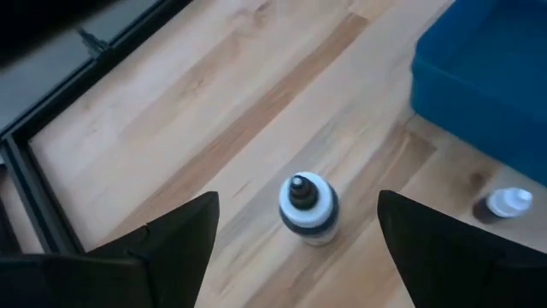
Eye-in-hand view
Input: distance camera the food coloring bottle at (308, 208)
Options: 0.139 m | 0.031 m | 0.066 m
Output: 0.139 m
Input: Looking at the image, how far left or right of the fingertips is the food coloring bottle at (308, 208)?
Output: right: 0.006 m
